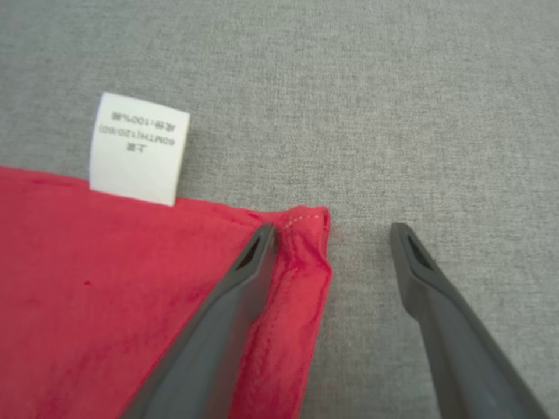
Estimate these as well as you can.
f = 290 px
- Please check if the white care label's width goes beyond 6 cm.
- no
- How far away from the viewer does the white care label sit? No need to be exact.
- ~9 cm
